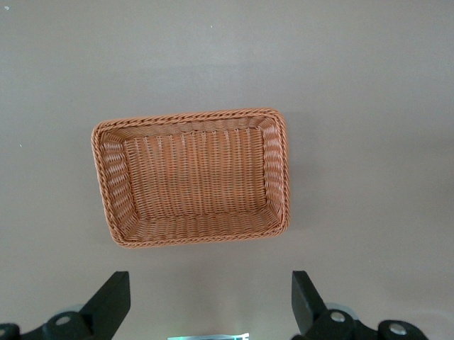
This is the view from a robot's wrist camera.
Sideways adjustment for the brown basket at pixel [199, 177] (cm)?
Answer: 5.0 to the left
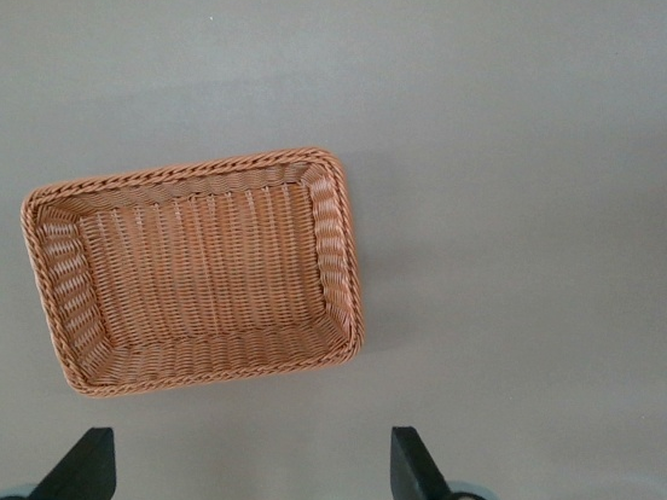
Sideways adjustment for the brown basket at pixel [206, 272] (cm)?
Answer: 8.5 to the left
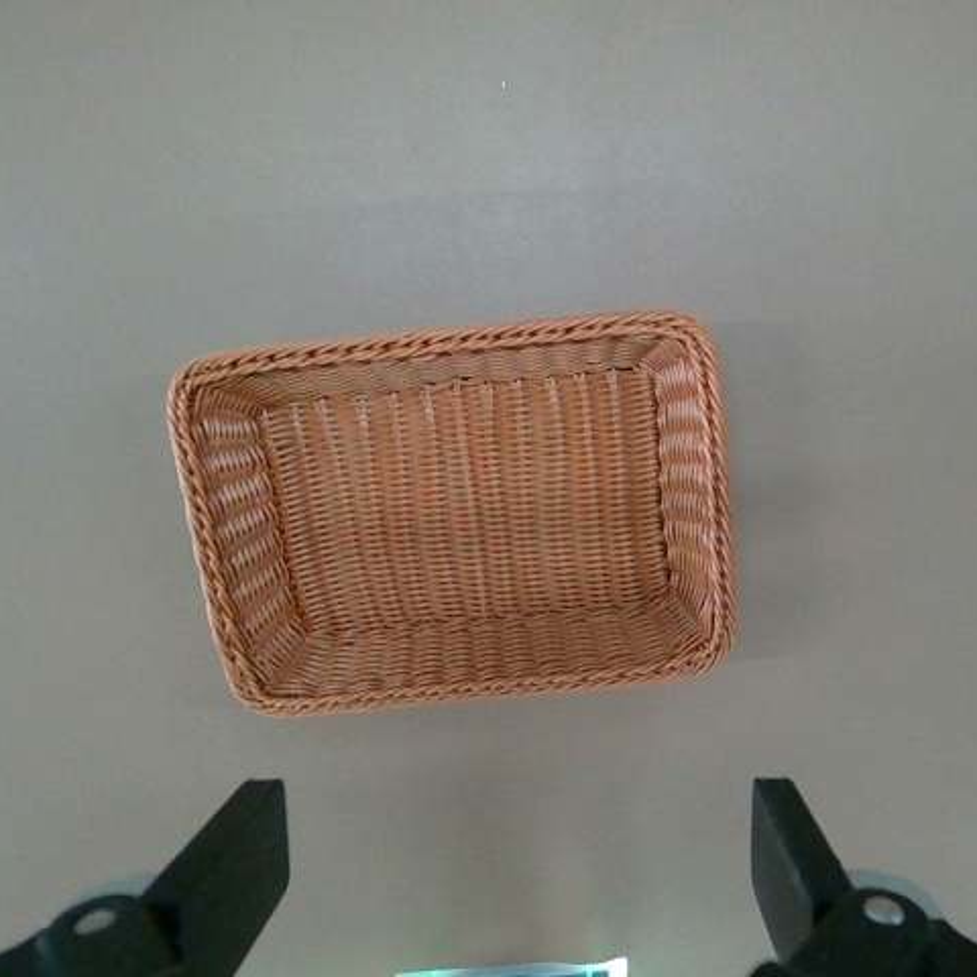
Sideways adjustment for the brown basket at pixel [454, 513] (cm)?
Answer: 7.4 to the left
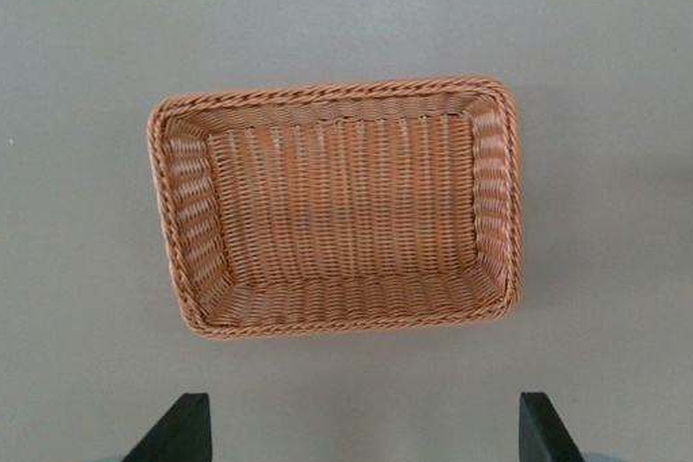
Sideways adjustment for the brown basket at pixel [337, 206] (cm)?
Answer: 5.8 to the left
